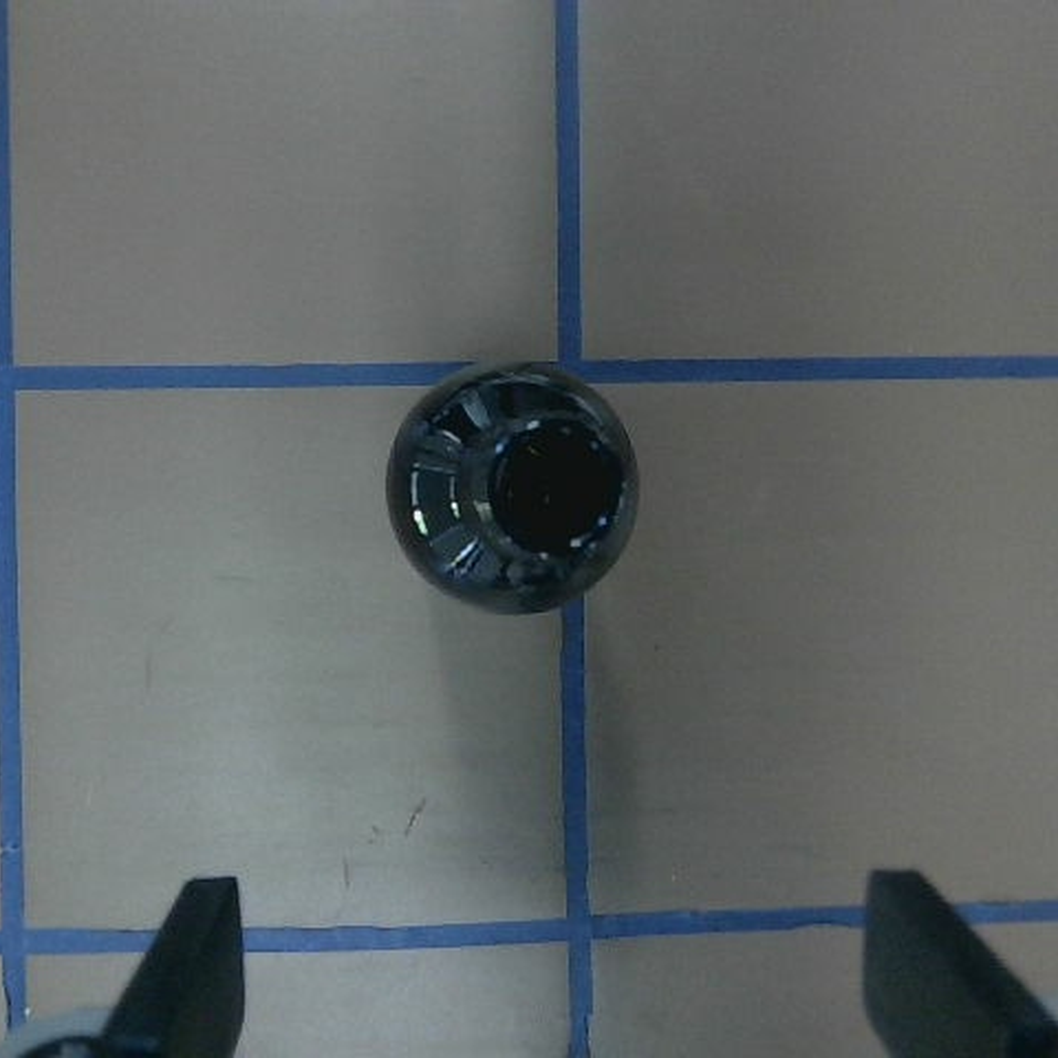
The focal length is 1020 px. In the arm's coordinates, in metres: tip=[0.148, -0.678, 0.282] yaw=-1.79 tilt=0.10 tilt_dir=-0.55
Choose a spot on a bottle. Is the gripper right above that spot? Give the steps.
Bottle: at (512, 468)
Where the gripper would land: (474, 658)
Offset right in the picture ≈ -0.002 m
Offset up in the picture ≈ 0.069 m
Picture right, in the arm's axes = (cos(yaw), sin(yaw)) = (cos(-1.79), sin(-1.79)) = (-0.217, -0.976)
Picture up, in the arm's axes = (-sin(yaw), cos(yaw)) = (0.976, -0.217)
Move = offset right × picture right + offset up × picture up = -0.002 × (-0.217, -0.976) + 0.069 × (0.976, -0.217) = (0.068, -0.013) m
New position = tip + move = (0.148, -0.678) + (0.068, -0.013) = (0.216, -0.691) m
Distance to move = √(0.068² + (-0.013)²) = 0.069 m
Lined up (within 0.02 m)? 0.069 ≥ 0.02, so no
